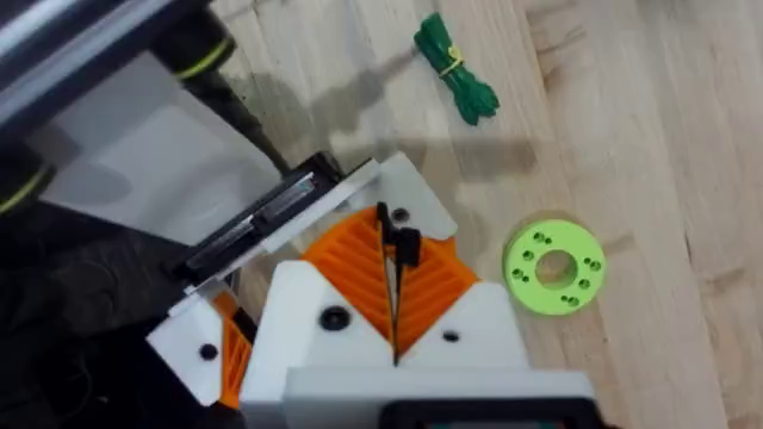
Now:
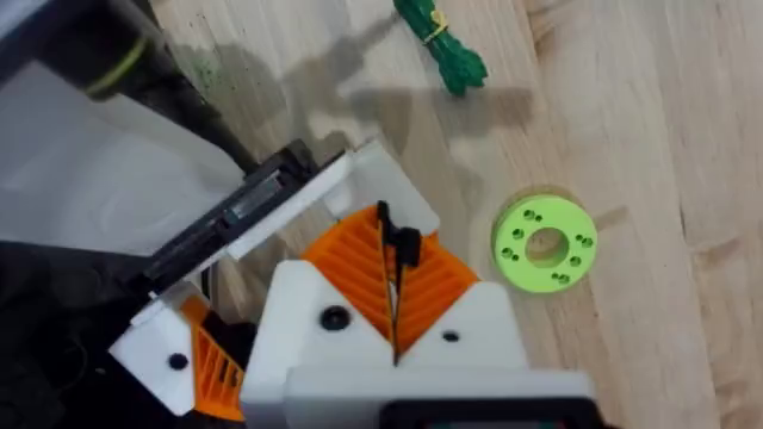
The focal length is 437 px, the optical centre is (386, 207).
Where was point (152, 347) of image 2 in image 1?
[186, 337]
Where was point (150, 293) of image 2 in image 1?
[187, 289]
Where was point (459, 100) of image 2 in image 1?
[472, 128]
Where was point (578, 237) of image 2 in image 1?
[587, 260]
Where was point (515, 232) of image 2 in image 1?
[525, 254]
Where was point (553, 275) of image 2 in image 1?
[563, 298]
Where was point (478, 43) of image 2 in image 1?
[491, 77]
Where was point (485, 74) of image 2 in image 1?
[497, 104]
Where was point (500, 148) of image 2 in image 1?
[510, 174]
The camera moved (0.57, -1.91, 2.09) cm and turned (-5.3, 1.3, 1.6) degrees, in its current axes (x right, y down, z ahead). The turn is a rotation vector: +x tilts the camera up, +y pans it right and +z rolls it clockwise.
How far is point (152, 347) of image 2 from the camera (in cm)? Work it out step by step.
In image 1: (186, 337)
Lens distortion: small
With the camera's turn undone = (186, 337) rotated by (5.3, -1.3, -1.6) degrees = (182, 301)
Disparity in y = 301 − 347 = -46 px
Pixels from centre = 301 − 207 = 94 px
Depth = (focal length × move down − pixels from centre × move ahead) ÷ disparity = (437 × (-1.91) − 94 × 2.09) ÷ (-46) = (-834.67 − 196.46) ÷ (-46) = -1031.13 ÷ (-46) = 22.4 cm
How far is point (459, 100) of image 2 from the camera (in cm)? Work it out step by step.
In image 1: (472, 128)
Lens distortion: small
With the camera's turn undone = (472, 128) rotated by (5.3, -1.3, -1.6) degrees = (461, 84)
Disparity in y = 84 − 100 = -16 px
Pixels from centre = 84 − 207 = -123 px
Depth = (focal length × move down − pixels from centre × move ahead) ÷ disparity = (437 × (-1.91) − (-123) × 2.09) ÷ (-16) = (-834.67 − (-257.07)) ÷ (-16) = -577.6 ÷ (-16) = 36.1 cm
